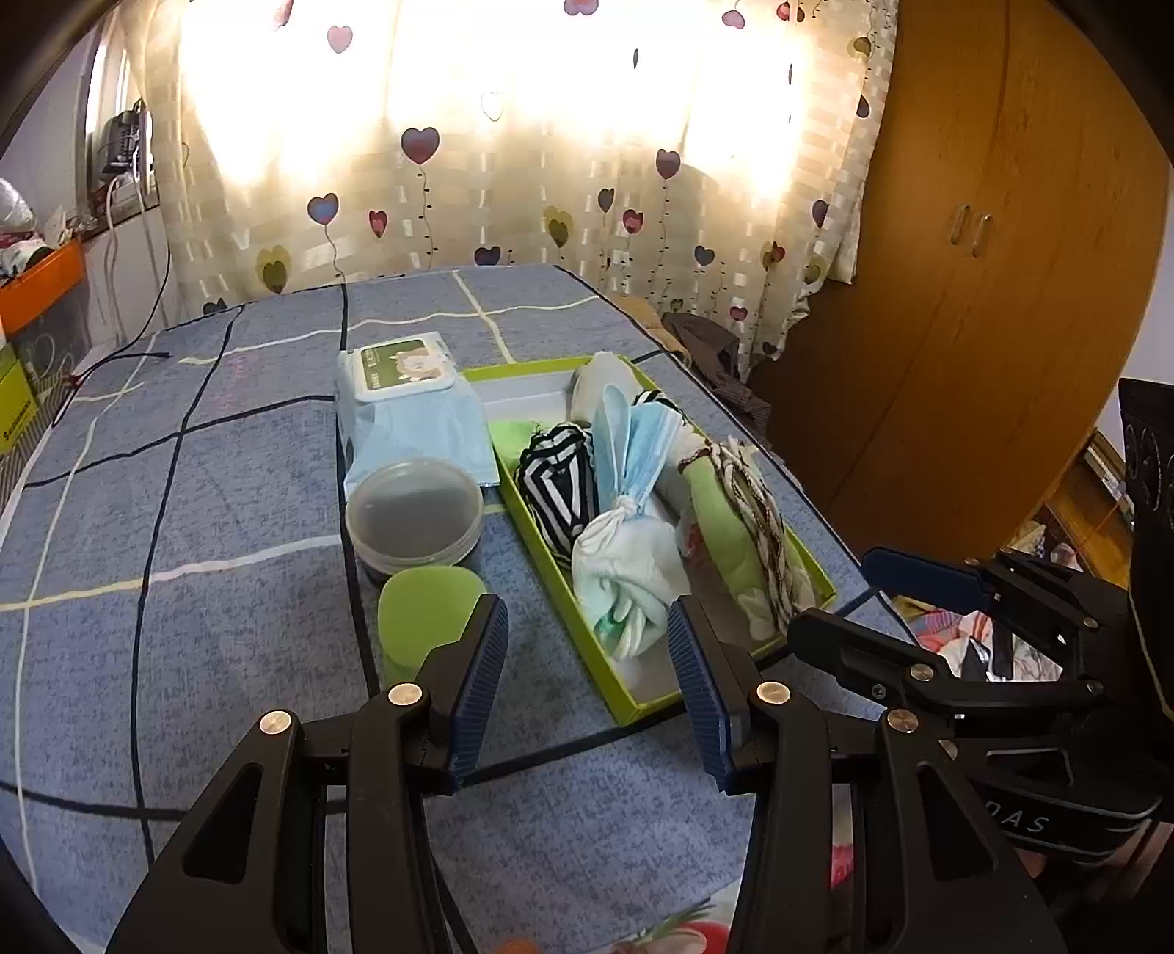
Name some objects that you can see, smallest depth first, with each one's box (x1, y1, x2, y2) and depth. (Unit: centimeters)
green plastic container: [378, 566, 486, 685]; 17.1 cm
clear plastic container: [345, 457, 484, 578]; 20.9 cm
white cloth bundle: [572, 385, 690, 660]; 21.2 cm
green rolled cloth: [682, 457, 776, 641]; 23.1 cm
blue face mask: [592, 385, 682, 513]; 24.6 cm
blue face mask: [336, 354, 499, 498]; 26.0 cm
black white striped cloth: [516, 422, 599, 567]; 27.0 cm

